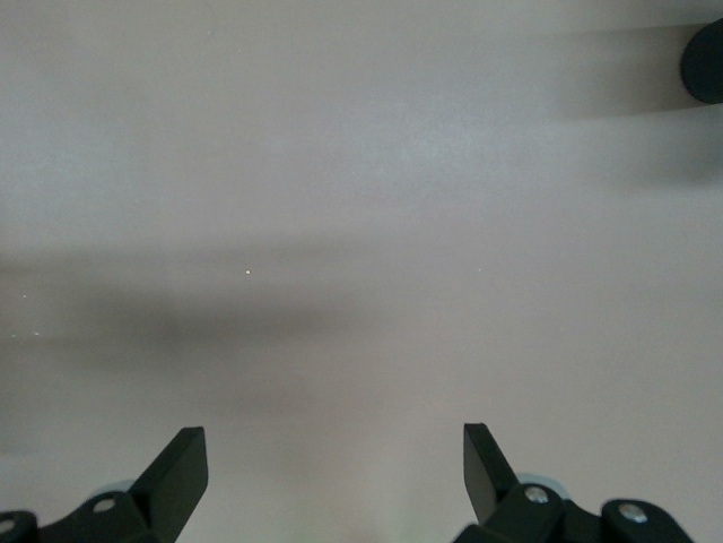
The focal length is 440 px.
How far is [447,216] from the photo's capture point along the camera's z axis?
0.579 m

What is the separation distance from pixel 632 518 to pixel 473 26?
0.573 meters

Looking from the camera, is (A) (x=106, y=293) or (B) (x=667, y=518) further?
(A) (x=106, y=293)

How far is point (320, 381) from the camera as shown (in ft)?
2.051

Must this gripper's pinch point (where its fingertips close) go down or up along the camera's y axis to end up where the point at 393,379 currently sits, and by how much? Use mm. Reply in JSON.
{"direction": "down", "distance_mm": 91}

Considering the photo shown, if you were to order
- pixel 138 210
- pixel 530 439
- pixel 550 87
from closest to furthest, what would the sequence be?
pixel 550 87, pixel 138 210, pixel 530 439

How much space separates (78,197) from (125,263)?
105 millimetres

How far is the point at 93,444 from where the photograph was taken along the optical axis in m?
0.649

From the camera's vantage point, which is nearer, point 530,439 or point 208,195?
point 208,195

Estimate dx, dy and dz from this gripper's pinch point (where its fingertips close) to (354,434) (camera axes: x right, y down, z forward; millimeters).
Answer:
(-4, 177, 476)

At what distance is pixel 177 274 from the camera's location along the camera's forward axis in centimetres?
59.9

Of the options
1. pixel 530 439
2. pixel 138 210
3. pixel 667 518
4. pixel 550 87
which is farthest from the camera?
pixel 530 439

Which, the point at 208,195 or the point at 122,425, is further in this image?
the point at 122,425

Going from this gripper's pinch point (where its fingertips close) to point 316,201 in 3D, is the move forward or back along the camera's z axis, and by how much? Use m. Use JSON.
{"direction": "forward", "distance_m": 0.414}

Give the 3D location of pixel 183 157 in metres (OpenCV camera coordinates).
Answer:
(-0.237, -0.151, 0.570)

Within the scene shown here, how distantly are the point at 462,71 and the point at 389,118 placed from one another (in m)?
0.107

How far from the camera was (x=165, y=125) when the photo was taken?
56.2cm

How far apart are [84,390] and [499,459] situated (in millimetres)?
688

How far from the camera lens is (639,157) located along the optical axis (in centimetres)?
56.2

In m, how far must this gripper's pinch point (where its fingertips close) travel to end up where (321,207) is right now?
0.443

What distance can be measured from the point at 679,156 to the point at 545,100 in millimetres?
192

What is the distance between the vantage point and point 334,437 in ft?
2.104

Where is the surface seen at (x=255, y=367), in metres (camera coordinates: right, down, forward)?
(-0.155, 0.134, 0.623)

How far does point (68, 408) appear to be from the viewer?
639 millimetres

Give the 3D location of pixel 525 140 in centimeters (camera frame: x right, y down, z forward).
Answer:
(20.8, -17.0, 56.0)

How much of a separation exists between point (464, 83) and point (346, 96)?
15.0 centimetres

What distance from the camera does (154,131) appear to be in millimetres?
564
